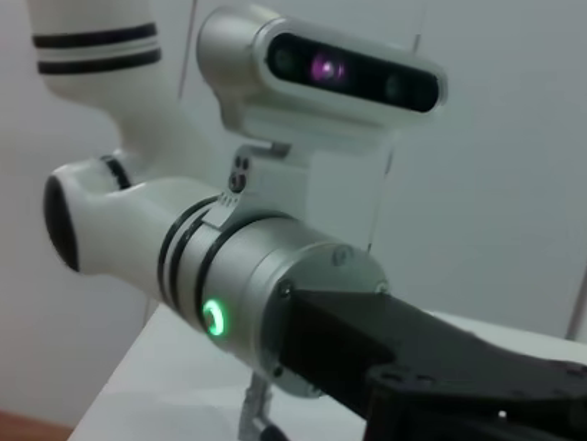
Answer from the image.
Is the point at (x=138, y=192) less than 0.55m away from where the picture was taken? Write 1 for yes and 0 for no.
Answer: 1
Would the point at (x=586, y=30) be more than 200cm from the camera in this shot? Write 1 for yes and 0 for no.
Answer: 0
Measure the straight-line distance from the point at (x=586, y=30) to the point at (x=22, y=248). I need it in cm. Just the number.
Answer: 98.2
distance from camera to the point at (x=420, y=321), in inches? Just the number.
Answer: 11.0
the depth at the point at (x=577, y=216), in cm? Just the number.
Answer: 127.4
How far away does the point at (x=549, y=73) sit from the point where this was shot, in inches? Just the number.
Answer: 48.3
